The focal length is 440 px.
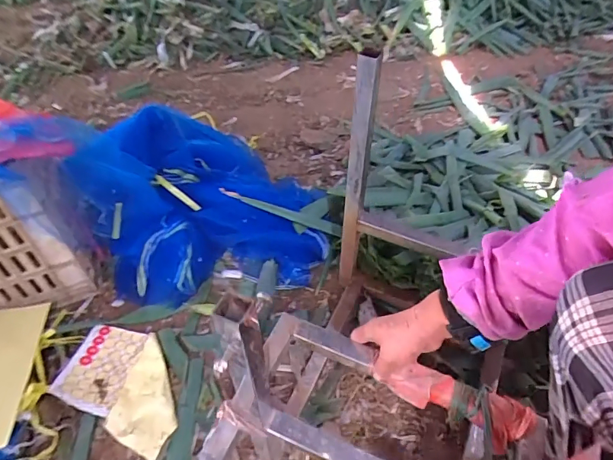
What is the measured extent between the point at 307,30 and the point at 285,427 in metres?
1.859

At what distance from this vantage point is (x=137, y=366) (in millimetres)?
799

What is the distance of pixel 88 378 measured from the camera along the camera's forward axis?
791mm

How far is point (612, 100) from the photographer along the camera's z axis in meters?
1.369

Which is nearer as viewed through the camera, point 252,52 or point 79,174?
point 79,174

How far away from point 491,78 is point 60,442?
158.1 cm

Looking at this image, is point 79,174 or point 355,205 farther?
point 79,174

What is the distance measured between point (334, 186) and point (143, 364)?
62.4cm

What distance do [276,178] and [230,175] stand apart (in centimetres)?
23.6

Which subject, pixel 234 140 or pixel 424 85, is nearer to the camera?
pixel 234 140

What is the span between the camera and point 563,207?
366 millimetres

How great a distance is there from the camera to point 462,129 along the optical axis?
1278 mm

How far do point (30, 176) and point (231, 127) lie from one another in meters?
0.719

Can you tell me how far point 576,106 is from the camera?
1315mm

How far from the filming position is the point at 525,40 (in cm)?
172.5

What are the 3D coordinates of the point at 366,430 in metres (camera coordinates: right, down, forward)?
(0.095, 0.314, 0.680)

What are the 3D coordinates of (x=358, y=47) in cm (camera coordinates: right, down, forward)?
(21.9, -76.3, 182.1)

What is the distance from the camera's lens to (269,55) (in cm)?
186.8

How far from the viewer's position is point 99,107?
1.711 meters

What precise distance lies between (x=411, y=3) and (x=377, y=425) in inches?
68.69

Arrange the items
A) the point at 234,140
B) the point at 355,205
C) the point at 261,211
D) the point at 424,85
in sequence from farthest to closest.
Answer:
1. the point at 424,85
2. the point at 234,140
3. the point at 261,211
4. the point at 355,205

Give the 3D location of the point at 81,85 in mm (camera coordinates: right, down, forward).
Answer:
(-930, -598, 1862)

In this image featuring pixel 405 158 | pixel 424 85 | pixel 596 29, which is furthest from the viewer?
pixel 596 29
